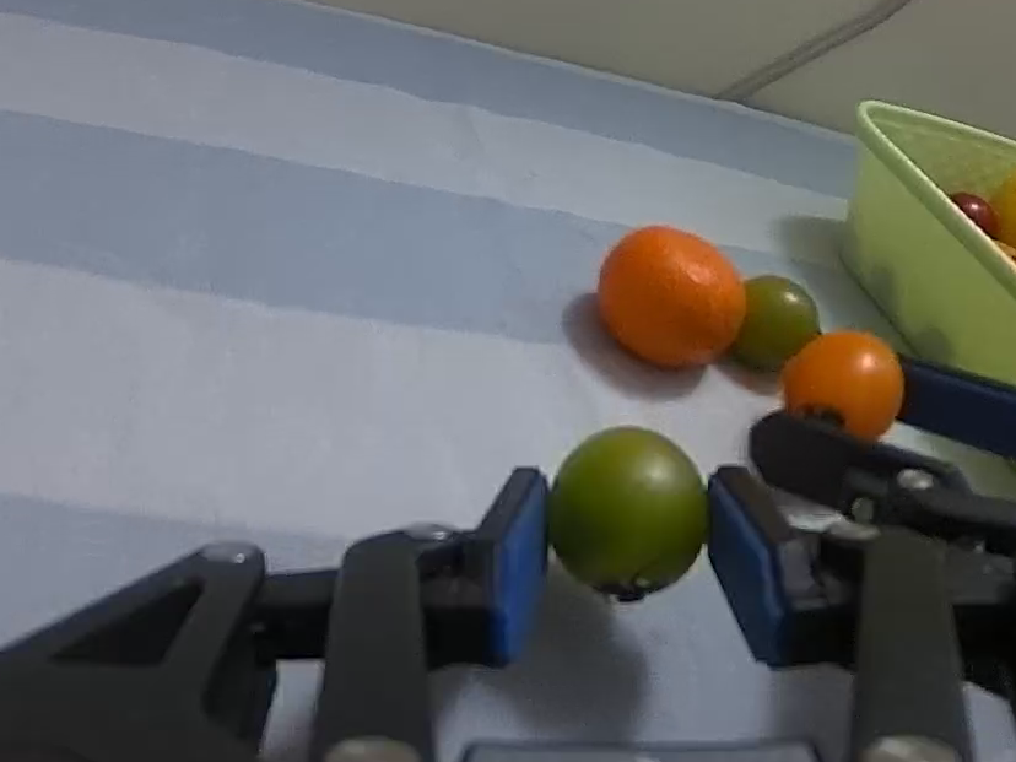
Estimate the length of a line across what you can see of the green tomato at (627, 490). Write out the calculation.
Physical span ≈ 2.9 cm
Endpoints: (627, 426), (627, 601)
Span in the image = 601 − 426 = 175 px
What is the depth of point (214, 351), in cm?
17.6
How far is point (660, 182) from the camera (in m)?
0.327
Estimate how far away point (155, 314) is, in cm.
17.5
